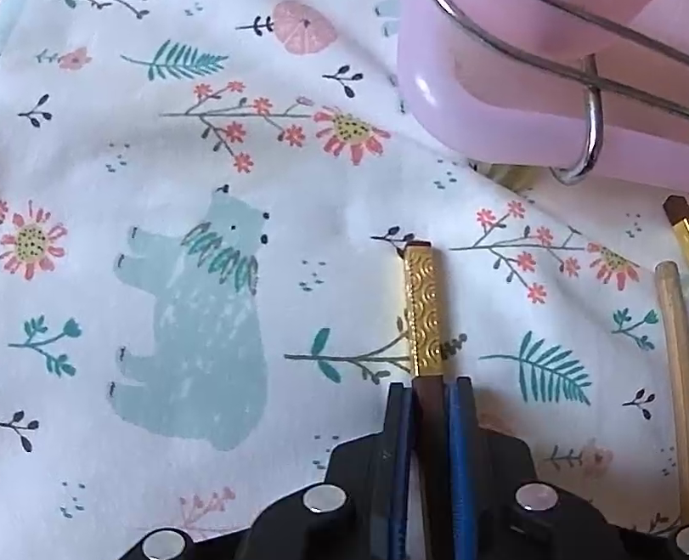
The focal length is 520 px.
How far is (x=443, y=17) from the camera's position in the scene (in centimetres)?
11.4

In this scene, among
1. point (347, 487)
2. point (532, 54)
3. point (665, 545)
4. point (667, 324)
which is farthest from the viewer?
point (667, 324)

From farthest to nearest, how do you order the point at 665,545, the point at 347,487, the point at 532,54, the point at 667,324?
the point at 667,324 > the point at 532,54 > the point at 347,487 > the point at 665,545

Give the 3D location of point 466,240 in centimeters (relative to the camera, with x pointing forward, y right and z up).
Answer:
(13.7, 3.3, 1.0)

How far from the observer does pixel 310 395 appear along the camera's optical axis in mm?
120

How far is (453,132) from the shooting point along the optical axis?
0.393 feet

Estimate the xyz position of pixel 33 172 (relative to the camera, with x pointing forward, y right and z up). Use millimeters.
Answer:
(123, -86, 28)

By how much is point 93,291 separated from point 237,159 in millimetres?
50

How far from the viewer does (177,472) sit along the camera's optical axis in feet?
0.356

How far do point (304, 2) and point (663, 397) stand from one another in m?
0.165

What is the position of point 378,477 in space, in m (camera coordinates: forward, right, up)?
(0.088, 0.005, -0.035)

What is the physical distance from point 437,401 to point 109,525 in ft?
0.272

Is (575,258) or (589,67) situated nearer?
(589,67)

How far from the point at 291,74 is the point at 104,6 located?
70 millimetres

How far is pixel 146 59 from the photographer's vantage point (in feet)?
0.447

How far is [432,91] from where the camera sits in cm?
11.9

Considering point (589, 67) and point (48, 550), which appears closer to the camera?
point (48, 550)

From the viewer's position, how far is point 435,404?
119 millimetres

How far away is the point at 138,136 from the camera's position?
130 mm

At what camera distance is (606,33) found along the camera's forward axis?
0.340 feet

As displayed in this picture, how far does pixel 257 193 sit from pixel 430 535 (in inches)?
3.70

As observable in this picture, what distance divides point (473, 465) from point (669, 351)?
8.3 cm

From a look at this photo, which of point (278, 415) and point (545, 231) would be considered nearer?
point (278, 415)
